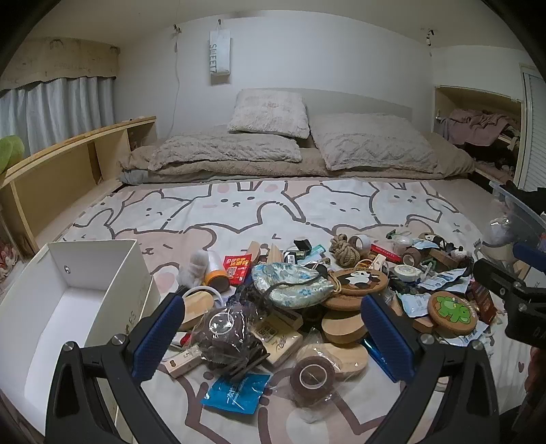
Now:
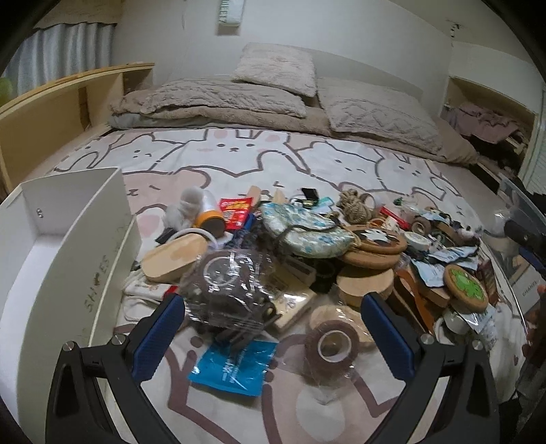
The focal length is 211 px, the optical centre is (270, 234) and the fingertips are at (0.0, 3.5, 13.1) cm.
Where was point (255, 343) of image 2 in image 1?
[252, 375]
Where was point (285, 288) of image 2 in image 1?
[276, 332]
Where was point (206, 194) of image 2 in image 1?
[211, 255]
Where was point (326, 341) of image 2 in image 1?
[305, 372]
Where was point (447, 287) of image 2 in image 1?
[430, 316]
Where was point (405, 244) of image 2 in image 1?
[387, 282]
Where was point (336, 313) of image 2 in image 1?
[313, 351]
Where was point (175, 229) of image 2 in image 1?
[187, 286]
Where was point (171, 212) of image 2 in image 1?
[183, 273]
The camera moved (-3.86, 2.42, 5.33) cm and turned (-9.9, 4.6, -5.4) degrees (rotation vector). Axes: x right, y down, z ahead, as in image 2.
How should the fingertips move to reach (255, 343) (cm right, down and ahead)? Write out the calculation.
Match in image 1: (252, 375)
Lens distortion: too large to triangulate
Depth by eye ≈ 18.3 cm
Right of the camera ≈ -1.5 cm
Down from the camera ≈ 10.4 cm
From the fingertips = (right, down, depth) - fingertips = (-1.5, 10.4, 18.3) - (0.0, 3.5, 13.1) = (-1.5, 6.9, 5.2) cm
Would the fingertips close on that exact spot? no
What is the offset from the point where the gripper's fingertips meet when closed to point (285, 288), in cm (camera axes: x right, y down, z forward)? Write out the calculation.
Match in image 1: (276, 332)
Lens distortion: small
With the camera's turn undone = (276, 332) rotated by (9.9, -4.6, 5.4) degrees = (252, 290)
Parallax in x = 252 - 285 = -33 px
Pixels from centre = 252 - 270 = -18 px
Depth = (focal length · move right - pixels from centre · move ahead) / parallax = (211 · (-3.86) - (-18) · 5.33) / (-33) = (-814.46 - (-95.94)) / (-33) = -718.52 / (-33) = 21.8 cm
Right of the camera = (x - centre x) · depth / focal length = (285 - 270) · 21.8 / 211 = 1.5 cm
Down from the camera = (y - centre y) · depth / focal length = (288 - 234) · 21.8 / 211 = 5.6 cm
From the fingertips = (right, down, depth) - fingertips = (1.5, 5.6, 21.8) - (0.0, 3.5, 13.1) = (1.5, 2.1, 8.7) cm
Would the fingertips close on that exact spot? no
